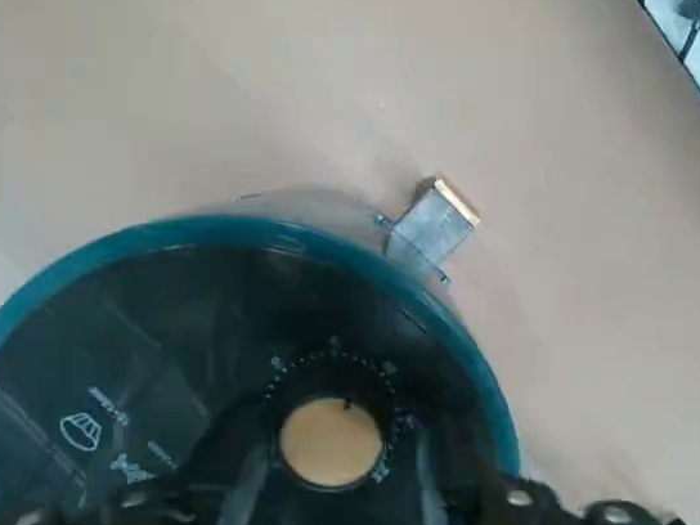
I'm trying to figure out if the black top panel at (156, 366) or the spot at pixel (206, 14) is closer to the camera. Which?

The black top panel at (156, 366).

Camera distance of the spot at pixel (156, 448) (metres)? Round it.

0.17 m.

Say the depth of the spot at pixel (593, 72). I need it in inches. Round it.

16 in.

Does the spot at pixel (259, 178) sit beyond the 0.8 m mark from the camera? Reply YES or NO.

NO.

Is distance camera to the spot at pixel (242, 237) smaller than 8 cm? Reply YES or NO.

NO.

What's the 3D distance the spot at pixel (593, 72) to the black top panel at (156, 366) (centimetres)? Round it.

40 cm.

